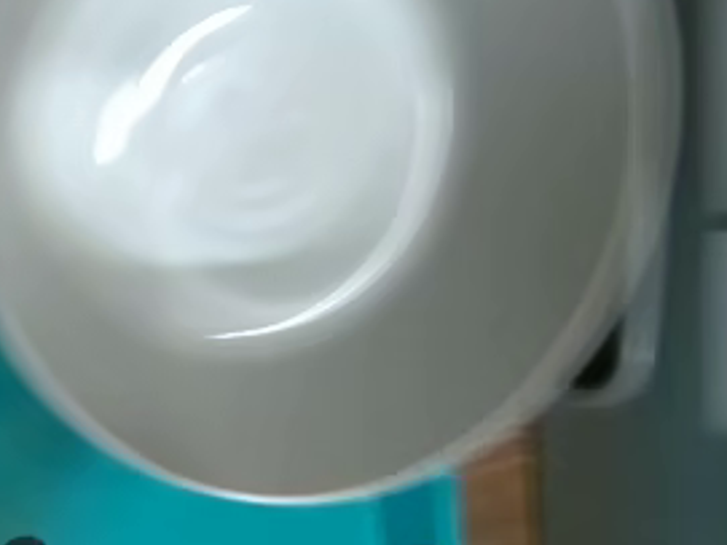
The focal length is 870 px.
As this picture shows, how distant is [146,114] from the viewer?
0.16 metres

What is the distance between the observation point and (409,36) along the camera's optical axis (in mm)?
179

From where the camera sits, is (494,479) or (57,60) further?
(494,479)

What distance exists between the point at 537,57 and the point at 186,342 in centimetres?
8.7

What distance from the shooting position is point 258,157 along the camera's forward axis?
17.2 centimetres

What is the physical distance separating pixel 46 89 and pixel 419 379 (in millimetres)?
87

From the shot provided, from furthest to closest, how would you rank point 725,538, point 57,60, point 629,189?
point 725,538
point 629,189
point 57,60

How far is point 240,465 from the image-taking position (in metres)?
0.15

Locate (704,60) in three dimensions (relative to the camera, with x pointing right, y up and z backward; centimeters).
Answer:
(7.2, 4.6, -20.0)

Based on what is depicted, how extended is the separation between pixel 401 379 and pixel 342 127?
0.172ft

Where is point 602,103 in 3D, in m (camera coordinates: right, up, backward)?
(0.043, 0.031, -0.171)

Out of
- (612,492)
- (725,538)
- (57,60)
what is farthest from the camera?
(612,492)

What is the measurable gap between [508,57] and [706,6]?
52 millimetres

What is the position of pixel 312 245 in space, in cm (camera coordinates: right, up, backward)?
(-1.1, 0.5, -18.0)

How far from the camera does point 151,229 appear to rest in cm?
16.3

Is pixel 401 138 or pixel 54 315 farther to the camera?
pixel 401 138

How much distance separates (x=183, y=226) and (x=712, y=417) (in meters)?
0.14

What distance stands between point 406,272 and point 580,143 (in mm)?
42

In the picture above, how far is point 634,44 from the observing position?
16.6 cm

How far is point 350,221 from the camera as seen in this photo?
0.18 m

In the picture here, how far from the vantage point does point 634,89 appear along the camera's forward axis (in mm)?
168

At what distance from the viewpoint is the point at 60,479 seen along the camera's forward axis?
0.17m
